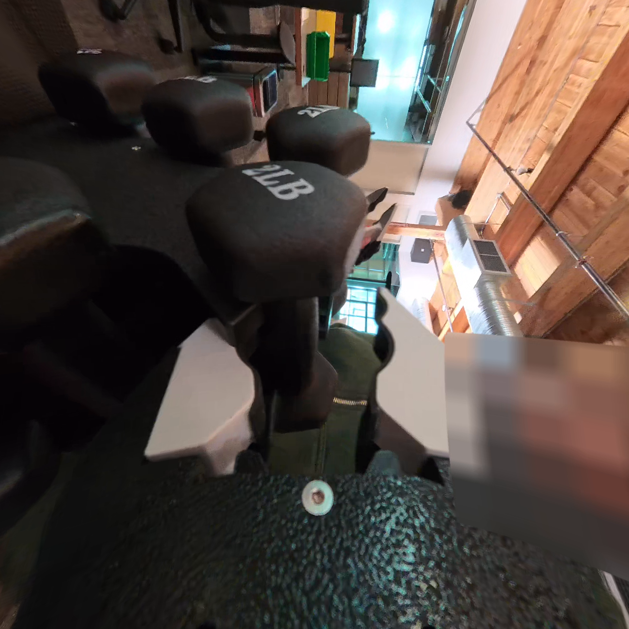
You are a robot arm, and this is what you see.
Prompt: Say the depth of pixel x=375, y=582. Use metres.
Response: Roughly 0.04 metres from the viewpoint.

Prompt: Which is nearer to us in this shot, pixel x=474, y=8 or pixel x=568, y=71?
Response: Pretty sure it's pixel x=568, y=71.

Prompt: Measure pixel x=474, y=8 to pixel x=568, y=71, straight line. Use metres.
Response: Roughly 1.73 metres.

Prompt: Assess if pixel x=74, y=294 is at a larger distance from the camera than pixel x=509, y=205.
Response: No.

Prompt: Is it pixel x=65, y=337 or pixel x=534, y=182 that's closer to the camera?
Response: Going with pixel x=65, y=337.

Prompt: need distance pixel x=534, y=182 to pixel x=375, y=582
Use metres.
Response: roughly 4.22 metres

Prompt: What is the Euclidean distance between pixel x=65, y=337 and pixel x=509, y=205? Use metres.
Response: Just about 5.29 metres.

